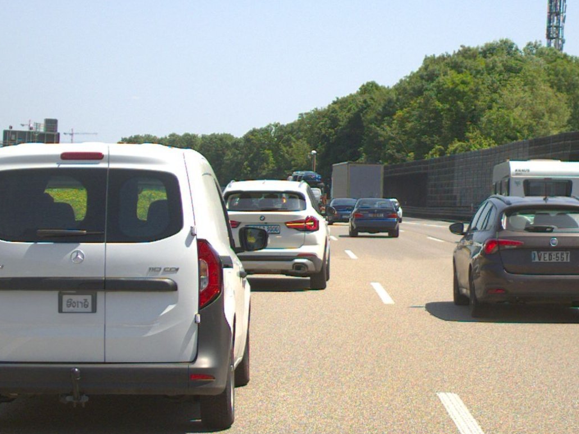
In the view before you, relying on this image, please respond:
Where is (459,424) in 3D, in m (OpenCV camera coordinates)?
(1.14, 1.38, 12.90)

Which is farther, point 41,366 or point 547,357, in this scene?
point 547,357

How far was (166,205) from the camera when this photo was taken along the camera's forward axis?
1069 centimetres

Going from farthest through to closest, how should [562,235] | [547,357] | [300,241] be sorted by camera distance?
[300,241]
[562,235]
[547,357]

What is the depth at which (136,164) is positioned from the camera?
35.8 feet

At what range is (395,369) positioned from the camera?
54.9 ft

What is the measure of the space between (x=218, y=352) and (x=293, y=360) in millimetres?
6779

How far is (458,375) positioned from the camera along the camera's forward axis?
16.2 meters

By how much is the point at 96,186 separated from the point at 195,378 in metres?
1.21

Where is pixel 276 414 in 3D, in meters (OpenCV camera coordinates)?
(-0.09, 1.36, 13.36)

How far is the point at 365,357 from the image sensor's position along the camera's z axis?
59.2 feet

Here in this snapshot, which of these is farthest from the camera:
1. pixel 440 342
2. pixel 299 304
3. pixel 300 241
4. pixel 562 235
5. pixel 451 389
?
pixel 300 241

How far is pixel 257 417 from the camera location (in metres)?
13.2

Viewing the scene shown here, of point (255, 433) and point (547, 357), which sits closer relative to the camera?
point (255, 433)

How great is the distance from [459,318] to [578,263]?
7.96 feet

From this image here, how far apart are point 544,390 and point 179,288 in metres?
5.16

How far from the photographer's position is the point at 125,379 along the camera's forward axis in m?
10.7

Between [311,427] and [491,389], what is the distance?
2800mm

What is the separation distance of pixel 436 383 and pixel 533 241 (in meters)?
6.56

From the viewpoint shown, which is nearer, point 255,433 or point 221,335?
point 221,335

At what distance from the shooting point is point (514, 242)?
22027 millimetres

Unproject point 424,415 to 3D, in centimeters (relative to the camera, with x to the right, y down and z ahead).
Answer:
(93, 137, 1335)

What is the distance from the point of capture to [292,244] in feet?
92.0
